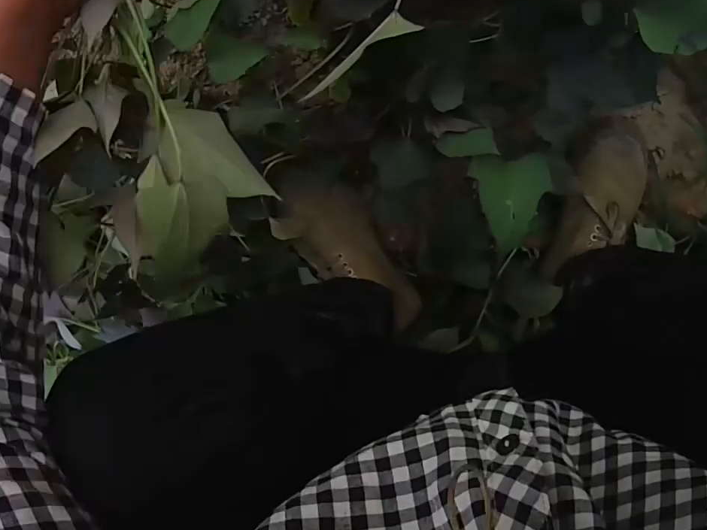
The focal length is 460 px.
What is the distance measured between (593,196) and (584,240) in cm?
4.7

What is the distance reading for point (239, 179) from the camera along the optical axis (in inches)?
10.49

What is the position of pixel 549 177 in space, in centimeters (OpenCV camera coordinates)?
(15.1, -6.7, 32.7)

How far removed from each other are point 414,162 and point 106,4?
0.787ft

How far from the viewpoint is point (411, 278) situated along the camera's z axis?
1.779 ft

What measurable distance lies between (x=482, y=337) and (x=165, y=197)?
414 mm

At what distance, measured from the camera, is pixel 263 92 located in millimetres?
387

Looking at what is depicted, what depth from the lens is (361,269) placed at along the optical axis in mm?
490

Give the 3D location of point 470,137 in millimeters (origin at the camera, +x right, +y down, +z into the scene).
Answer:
(87, -92, 321)

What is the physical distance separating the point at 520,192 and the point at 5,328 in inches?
13.21

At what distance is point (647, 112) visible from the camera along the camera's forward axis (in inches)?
16.24

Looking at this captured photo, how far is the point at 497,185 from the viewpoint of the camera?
1.066 feet

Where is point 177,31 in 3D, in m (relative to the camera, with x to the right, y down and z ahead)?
(-0.140, -0.197, 0.328)

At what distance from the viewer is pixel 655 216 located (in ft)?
1.499

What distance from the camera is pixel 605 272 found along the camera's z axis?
36.4 centimetres

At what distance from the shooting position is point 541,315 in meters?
0.455
